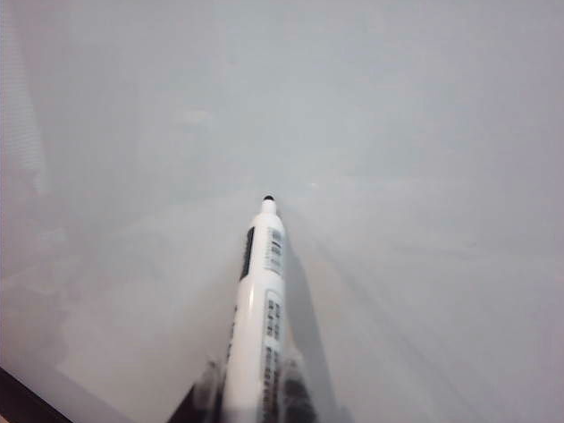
Length of the straight line joining the surface at (368, 344) and the surface at (545, 300)?
(1) 77 mm (2) 167 mm
Answer:
1
Could you tell me how far apart the surface at (516, 317) and the surface at (436, 363) really are?
(1) 69 mm (2) 13 mm (3) 40 mm (4) 23 mm
Answer:
3
How far from the camera would you say the surface at (545, 300) is?
(1) 308 mm (2) 1366 mm (3) 649 mm (4) 146 mm
Answer:
4
How far does the camera sit from the surface at (419, 304)?
(1) 38 mm (2) 105 mm (3) 174 mm (4) 64 mm
Answer:
3
What's the distance from my viewpoint to the surface at (368, 344)?
(1) 108 mm (2) 341 mm (3) 192 mm
Answer:
3
Please report the distance between the lens and the surface at (516, 317).
(1) 153 mm (2) 288 mm
Answer:
1
Range to the surface at (555, 283)?
(1) 79 mm (2) 144 mm
Answer:
2
